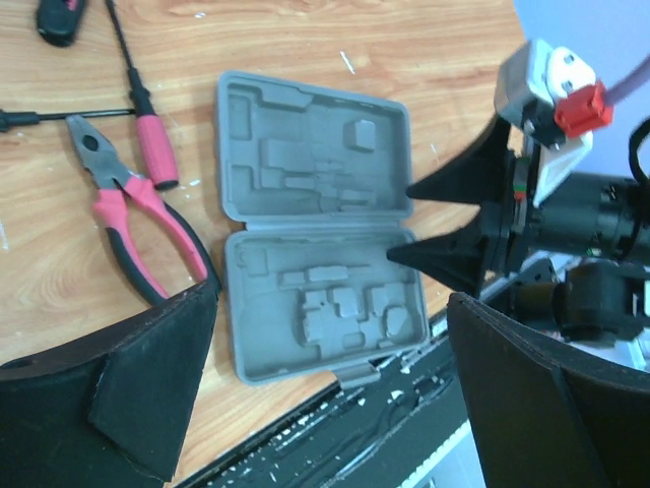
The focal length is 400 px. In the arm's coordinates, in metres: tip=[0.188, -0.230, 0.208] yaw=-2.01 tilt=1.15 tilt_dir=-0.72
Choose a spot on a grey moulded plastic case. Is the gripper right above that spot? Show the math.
Grey moulded plastic case: pixel (315, 160)
Where the gripper would land: (203, 310)
Error right in the picture ≈ 0.090 m
Error up in the picture ≈ 0.145 m
Picture right, in the arm's axes = (cos(yaw), sin(yaw)) = (cos(-2.01), sin(-2.01)) = (-0.425, -0.905)
Picture up, in the arm's axes = (-sin(yaw), cos(yaw)) = (0.905, -0.425)
Move = error right · picture right + error up · picture up = 0.090 · (-0.425, -0.905) + 0.145 · (0.905, -0.425) = (0.093, -0.143) m
Target = tip + move = (0.188, -0.230) + (0.093, -0.143) = (0.281, -0.373) m
Distance to move = √(0.093² + (-0.143)²) = 0.171 m
Lined up (within 0.02 m)? 0.171 ≥ 0.02, so no
